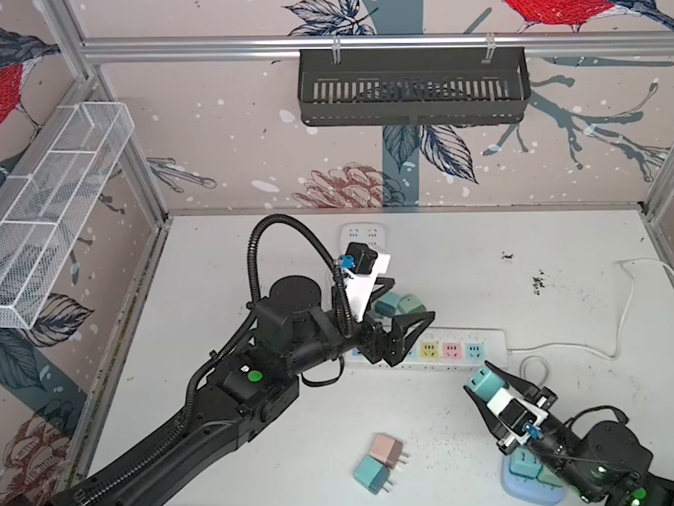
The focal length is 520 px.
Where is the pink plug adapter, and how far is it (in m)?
(386, 450), 0.849 m
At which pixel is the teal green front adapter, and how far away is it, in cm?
(376, 477), 82.2 cm
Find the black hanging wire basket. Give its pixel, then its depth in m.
(338, 88), 0.958 m
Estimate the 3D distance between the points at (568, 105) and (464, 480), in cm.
75.7
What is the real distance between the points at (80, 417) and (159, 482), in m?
0.632
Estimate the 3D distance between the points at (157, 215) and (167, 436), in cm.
87.0
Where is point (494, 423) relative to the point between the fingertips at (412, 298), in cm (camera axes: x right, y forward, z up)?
10.5, -4.5, -15.8
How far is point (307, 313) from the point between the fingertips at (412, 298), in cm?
20.5
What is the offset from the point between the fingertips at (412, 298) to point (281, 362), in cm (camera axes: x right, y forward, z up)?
-15.4, -14.3, -5.8
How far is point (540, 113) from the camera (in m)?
1.083
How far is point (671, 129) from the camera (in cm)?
111.4
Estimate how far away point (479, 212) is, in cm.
125.5
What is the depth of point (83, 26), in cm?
92.6
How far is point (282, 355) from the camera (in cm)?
56.4
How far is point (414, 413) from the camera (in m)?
0.917
